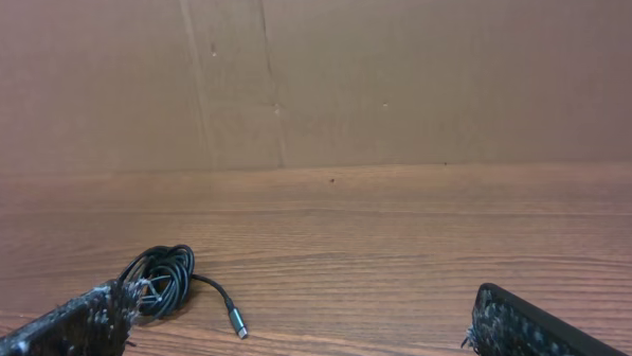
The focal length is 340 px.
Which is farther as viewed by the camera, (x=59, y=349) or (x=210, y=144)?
(x=210, y=144)

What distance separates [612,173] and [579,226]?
17.9 cm

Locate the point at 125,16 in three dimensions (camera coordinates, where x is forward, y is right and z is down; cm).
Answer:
(58.6, -33.5, -28.4)

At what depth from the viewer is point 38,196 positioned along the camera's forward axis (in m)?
0.66

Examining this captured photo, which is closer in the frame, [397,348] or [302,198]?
[397,348]

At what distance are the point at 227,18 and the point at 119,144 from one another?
1.155 feet

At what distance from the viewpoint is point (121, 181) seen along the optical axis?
0.68 metres

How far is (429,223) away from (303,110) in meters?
0.29

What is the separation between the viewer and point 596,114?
53.8 centimetres

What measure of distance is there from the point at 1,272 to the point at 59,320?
0.53 meters

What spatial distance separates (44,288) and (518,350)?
500 millimetres

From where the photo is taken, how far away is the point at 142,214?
0.55 m

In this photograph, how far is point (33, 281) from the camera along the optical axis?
16.37 inches

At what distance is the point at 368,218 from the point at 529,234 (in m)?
0.19

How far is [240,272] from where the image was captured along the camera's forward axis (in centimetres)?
39.5

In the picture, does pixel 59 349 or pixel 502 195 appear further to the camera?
pixel 502 195

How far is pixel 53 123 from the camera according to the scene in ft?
2.30

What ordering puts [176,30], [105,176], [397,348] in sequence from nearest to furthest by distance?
[397,348] < [176,30] < [105,176]

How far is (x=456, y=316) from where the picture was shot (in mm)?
313

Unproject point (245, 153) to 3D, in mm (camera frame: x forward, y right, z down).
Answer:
(660, -137, -48)

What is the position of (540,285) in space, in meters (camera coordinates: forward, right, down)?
(0.336, 0.217, 0.104)

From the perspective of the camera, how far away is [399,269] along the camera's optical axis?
0.38m

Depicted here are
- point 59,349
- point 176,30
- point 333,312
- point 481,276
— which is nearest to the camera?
point 59,349
